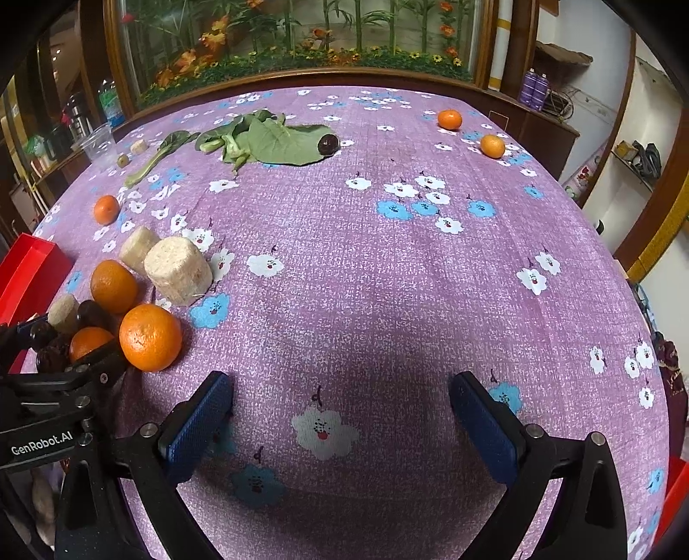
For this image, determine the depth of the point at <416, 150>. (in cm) Approx. 24.9 cm.
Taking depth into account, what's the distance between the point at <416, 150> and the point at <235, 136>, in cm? Approx. 21.7 cm.
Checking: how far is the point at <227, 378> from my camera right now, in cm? Approx. 10.5 cm.
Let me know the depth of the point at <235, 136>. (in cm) Approx. 26.6 cm.
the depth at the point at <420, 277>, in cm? Approx. 14.6 cm.
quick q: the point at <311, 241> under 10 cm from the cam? No.
